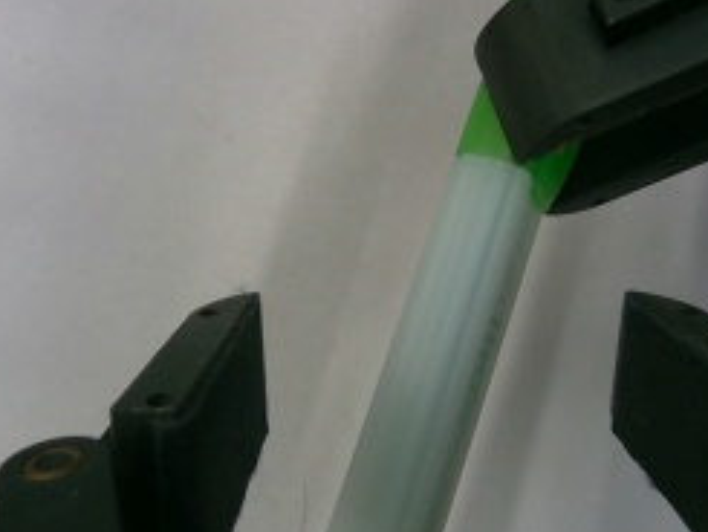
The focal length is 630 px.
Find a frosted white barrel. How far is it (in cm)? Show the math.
Pixel: (458, 322)
Edge pixels: (377, 388), (476, 420)
Apparent size = sqrt((476 - 377)**2 + (420 - 388)**2) = 104 px
Actual size ~ 1.7 cm
Distance = focal length * actual size / apparent size = 630 * 1.7 / 104 = 10.3 cm
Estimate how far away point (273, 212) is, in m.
0.198
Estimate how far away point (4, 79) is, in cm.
21.1
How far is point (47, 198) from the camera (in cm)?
20.1
